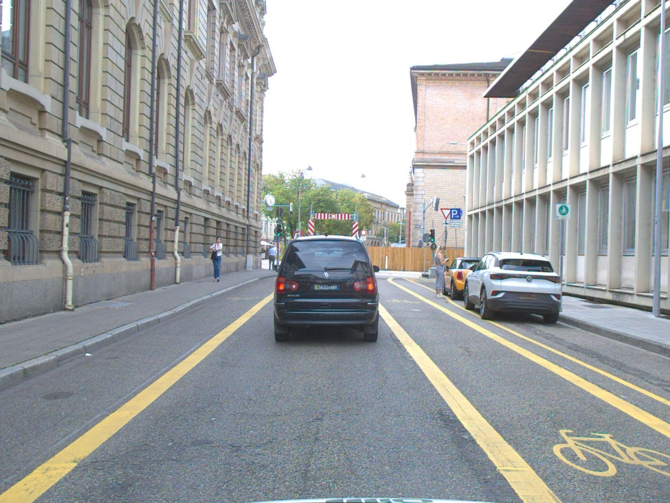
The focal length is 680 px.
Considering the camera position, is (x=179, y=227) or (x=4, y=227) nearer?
(x=4, y=227)

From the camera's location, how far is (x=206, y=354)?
32.8 ft

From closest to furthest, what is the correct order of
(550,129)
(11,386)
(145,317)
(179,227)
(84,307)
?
(11,386)
(145,317)
(84,307)
(179,227)
(550,129)

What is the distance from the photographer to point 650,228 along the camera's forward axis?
18855 mm

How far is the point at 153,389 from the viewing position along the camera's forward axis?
749 cm

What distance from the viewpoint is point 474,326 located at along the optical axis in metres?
14.3

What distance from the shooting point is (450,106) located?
2517 inches

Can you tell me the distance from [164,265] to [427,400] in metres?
17.6

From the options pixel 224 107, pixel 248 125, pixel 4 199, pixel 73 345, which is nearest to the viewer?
pixel 73 345

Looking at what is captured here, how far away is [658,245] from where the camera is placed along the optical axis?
17.2 metres

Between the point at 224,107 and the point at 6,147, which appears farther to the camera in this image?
the point at 224,107

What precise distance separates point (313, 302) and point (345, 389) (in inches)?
128

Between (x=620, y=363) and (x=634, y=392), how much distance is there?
235cm

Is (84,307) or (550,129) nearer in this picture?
(84,307)

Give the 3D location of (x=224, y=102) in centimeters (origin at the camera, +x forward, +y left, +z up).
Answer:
(3480, 569, 728)

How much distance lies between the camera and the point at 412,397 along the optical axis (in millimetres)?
7051

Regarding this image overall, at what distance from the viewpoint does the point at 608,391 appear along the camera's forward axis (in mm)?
7877

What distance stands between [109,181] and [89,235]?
157cm

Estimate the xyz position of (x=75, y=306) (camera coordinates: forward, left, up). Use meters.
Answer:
(14.38, 5.50, -1.11)

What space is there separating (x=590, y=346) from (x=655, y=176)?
8817 millimetres

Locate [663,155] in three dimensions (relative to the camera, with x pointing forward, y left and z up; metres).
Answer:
(17.34, -8.49, 2.36)

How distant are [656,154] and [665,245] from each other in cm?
252

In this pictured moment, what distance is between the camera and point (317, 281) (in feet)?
34.7
